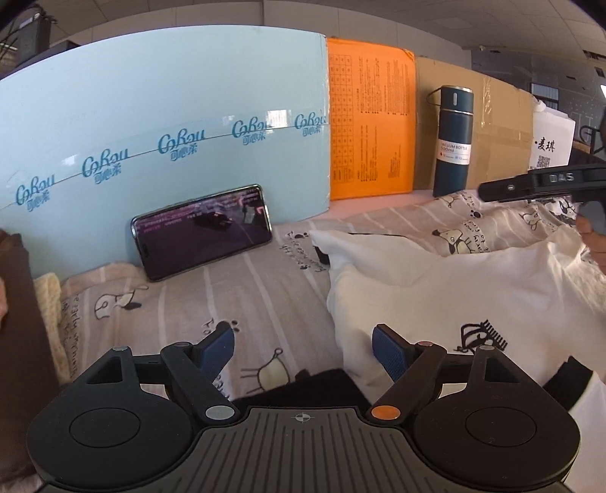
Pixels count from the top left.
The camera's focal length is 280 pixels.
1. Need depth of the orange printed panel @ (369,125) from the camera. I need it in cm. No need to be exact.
43 centimetres
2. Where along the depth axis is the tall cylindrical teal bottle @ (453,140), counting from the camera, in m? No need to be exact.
0.42 metres
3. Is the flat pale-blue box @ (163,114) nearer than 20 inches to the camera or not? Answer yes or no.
Yes
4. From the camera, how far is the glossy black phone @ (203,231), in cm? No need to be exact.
30 centimetres
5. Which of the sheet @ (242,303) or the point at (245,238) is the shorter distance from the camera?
The sheet @ (242,303)
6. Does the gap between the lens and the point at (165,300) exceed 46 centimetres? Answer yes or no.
No
